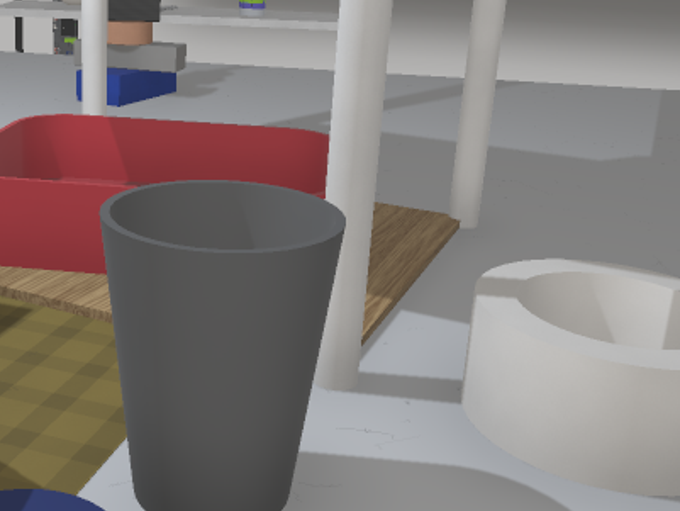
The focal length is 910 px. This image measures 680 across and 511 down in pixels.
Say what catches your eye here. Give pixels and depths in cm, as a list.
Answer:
- cup (217,342): 25.6 cm
- block (133,7): 95.4 cm

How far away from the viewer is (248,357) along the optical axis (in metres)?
0.260

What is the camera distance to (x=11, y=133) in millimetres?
569

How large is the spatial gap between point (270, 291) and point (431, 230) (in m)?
0.345

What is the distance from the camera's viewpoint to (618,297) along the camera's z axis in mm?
407

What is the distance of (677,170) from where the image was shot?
827 mm

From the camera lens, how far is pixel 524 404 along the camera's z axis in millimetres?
342

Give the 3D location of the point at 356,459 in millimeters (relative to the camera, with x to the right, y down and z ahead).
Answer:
(5, 74, 336)

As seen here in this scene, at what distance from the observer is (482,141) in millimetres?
598

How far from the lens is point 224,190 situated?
31.2 centimetres

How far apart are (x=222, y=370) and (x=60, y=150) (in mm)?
410

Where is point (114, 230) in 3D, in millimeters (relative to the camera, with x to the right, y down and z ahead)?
(-65, -7, 254)

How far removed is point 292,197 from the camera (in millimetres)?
307
